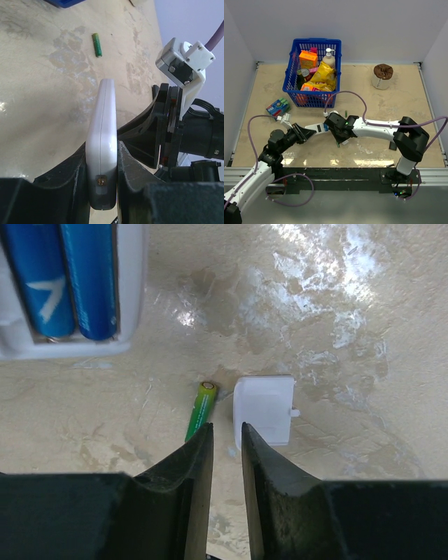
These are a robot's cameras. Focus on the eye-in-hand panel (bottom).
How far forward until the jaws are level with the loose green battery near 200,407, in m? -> Roughly 0.015 meters
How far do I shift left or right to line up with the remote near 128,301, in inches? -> 0.9 inches left
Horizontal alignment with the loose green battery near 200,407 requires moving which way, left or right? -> Left
